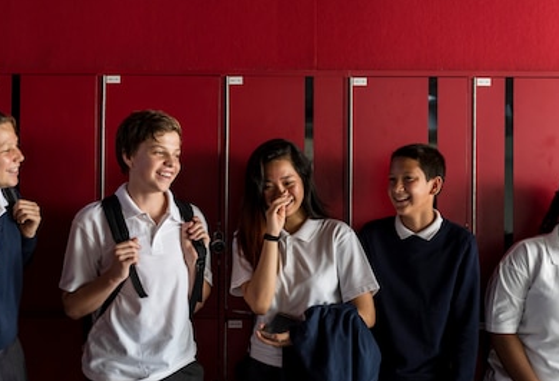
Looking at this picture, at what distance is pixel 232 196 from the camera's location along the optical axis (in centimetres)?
248

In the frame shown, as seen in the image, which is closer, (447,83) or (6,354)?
(6,354)

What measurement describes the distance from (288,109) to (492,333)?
1107 mm

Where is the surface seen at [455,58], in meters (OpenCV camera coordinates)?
(0.69, -0.52, 2.59)

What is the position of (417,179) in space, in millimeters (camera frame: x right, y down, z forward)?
(485, -37, 2292)

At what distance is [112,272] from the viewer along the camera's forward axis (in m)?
2.03

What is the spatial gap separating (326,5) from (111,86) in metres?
0.90

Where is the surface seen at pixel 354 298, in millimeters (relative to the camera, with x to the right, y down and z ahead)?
(252, 363, 2169)

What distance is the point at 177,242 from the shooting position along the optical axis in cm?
218

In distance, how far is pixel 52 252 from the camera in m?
2.44

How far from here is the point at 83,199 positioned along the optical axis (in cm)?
246

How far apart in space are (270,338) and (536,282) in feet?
3.11

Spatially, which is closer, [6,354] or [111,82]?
[6,354]

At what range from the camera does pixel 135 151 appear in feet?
7.09

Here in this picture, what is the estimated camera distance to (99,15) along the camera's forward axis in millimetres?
2542

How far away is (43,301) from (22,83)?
2.77 feet

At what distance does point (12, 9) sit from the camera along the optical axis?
8.31 feet

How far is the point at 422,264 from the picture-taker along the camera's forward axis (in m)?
2.29

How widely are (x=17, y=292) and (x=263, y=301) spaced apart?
83 cm

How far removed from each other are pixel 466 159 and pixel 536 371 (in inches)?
32.1
